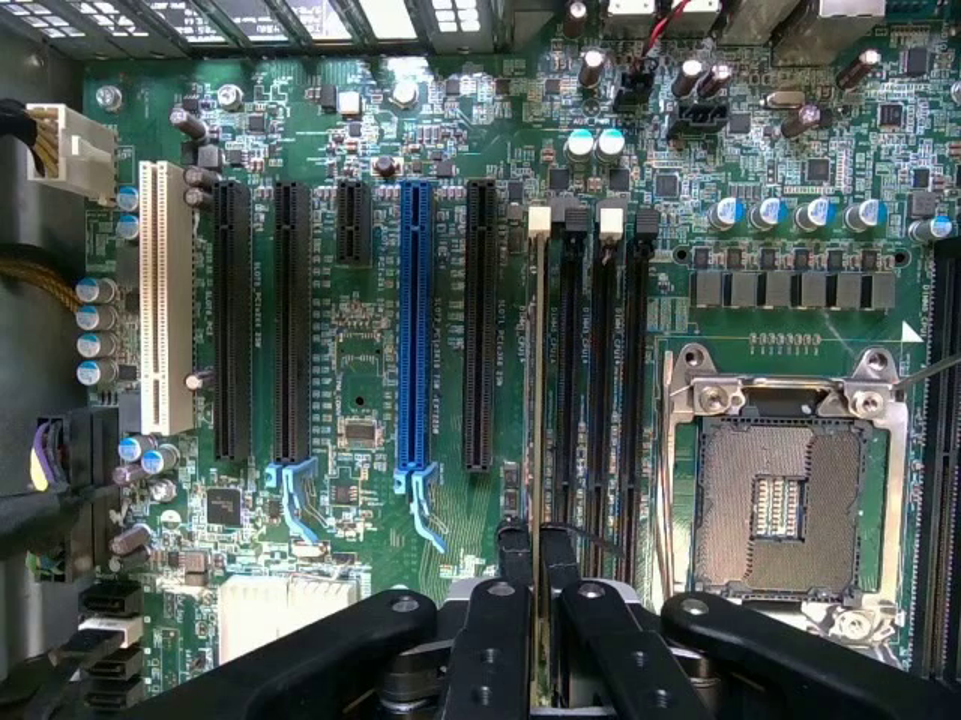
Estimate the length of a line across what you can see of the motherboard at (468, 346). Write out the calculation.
Actual size ≈ 27.6 cm
Opposite edges: (85, 360), (948, 330)
Apparent size = √((948 − 85)² + (360 − 330)²) = 864 px
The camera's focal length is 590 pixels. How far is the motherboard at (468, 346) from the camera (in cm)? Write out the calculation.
Distance = focal length × actual size / apparent size = 590 × 27.6 / 864 = 18.8 cm
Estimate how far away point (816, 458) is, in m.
0.18
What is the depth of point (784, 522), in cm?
18.5
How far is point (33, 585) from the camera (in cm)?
19.3
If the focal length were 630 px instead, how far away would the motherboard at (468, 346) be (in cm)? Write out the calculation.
Distance = focal length × actual size / apparent size = 630 × 27.6 / 864 = 20.1 cm
